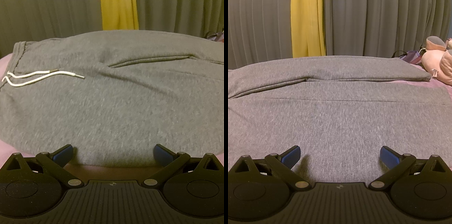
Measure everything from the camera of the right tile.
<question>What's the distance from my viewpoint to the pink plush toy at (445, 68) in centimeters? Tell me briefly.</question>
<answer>The depth is 33.9 centimeters.</answer>
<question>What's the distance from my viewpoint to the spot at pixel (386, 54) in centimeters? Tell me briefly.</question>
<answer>The depth is 110.2 centimeters.</answer>
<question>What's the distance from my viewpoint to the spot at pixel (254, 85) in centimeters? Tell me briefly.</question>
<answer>The depth is 21.9 centimeters.</answer>
